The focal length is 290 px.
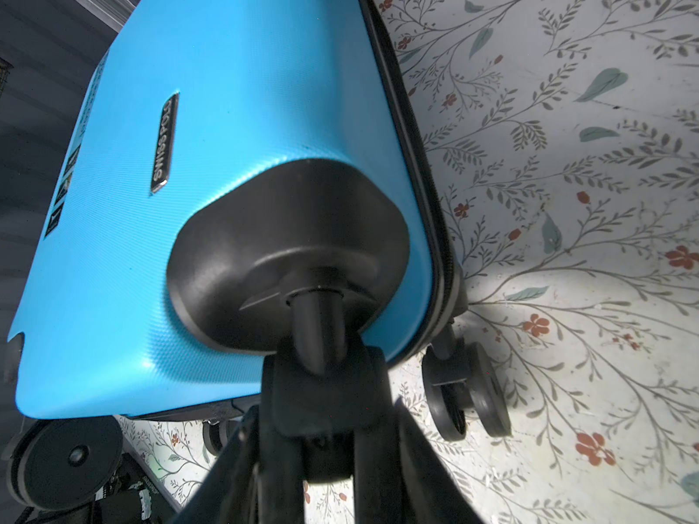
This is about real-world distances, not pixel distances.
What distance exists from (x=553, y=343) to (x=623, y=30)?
233mm

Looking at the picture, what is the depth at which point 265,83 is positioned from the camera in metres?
0.098

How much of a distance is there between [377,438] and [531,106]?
0.961 ft

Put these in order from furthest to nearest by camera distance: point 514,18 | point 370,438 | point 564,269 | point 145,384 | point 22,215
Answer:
1. point 22,215
2. point 514,18
3. point 564,269
4. point 145,384
5. point 370,438

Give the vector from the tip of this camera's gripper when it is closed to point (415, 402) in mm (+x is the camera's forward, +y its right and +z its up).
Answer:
(167, 64, -66)

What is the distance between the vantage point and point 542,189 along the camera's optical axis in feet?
0.805

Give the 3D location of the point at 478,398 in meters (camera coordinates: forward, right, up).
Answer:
(0.194, 0.081, -0.081)

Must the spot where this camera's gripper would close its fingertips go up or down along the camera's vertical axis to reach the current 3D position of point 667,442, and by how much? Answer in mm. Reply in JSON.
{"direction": "down", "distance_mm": 50}

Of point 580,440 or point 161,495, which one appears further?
point 161,495

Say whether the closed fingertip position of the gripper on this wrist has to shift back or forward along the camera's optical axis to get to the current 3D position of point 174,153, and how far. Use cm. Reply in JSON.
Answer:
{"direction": "forward", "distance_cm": 1.9}

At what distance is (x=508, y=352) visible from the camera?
0.771 ft

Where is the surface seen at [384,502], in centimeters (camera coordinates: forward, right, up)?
(6.3, 0.7, -4.7)

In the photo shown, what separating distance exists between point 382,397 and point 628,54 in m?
0.313

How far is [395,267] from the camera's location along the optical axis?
8.8 cm

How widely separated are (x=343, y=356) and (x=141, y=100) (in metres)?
0.180

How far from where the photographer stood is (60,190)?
212 millimetres

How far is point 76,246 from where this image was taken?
0.158m

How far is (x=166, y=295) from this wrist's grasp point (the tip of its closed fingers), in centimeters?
6.7

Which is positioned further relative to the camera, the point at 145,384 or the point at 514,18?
the point at 514,18

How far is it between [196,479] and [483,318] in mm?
409

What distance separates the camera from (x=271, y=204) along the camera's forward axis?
0.264ft

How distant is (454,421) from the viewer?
0.673ft

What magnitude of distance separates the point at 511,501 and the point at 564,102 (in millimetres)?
289

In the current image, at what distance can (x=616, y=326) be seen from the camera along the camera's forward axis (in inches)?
8.17

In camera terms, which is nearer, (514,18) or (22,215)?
(514,18)

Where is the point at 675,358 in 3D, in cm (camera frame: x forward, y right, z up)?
(19.2, 19.6, -5.4)

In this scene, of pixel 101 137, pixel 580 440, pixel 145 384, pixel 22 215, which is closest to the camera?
pixel 145 384
